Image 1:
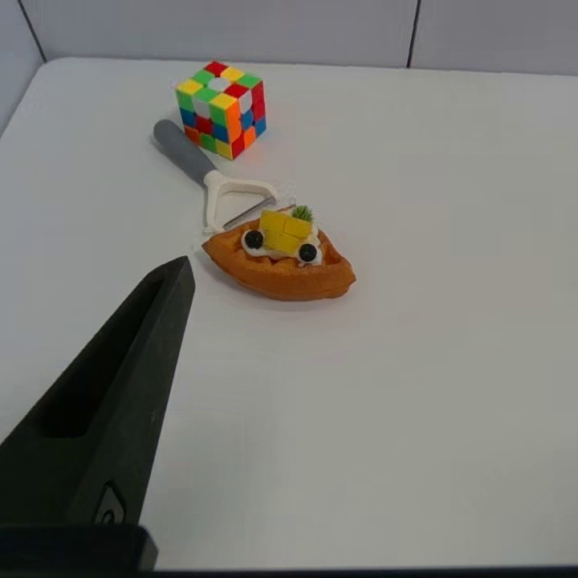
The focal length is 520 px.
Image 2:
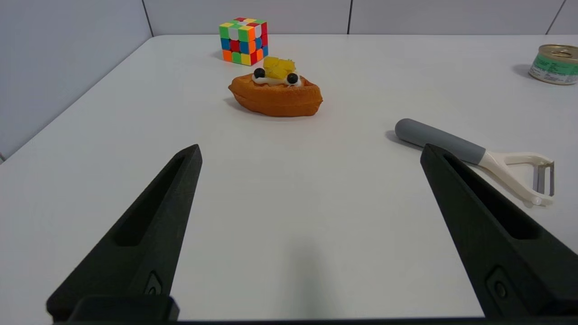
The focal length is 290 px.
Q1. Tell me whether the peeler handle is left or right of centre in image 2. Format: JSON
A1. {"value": "right"}

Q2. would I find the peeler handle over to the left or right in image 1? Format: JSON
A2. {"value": "left"}

